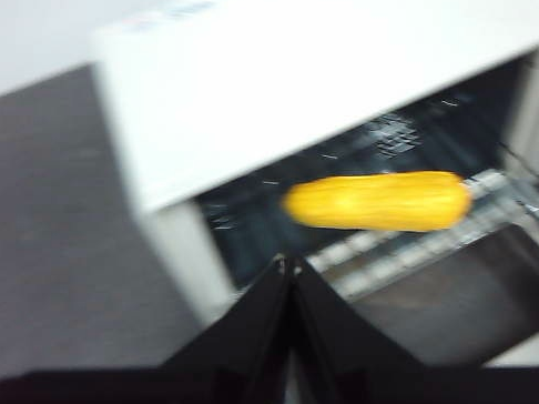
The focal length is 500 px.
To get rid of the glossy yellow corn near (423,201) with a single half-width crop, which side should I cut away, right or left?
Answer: Right
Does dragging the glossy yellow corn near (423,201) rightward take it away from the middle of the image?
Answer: Yes
